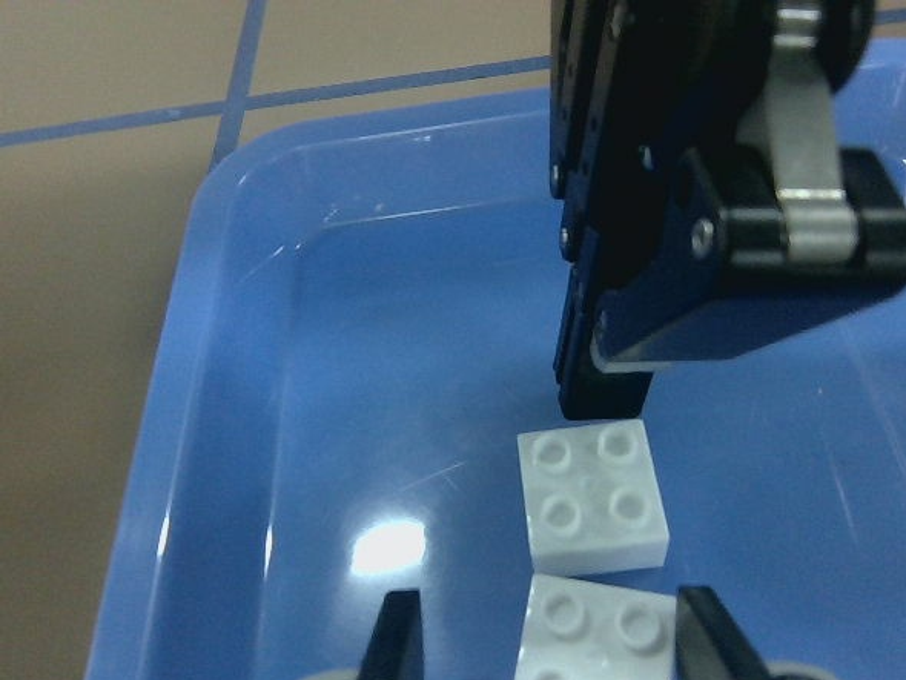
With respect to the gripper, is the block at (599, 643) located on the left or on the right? right
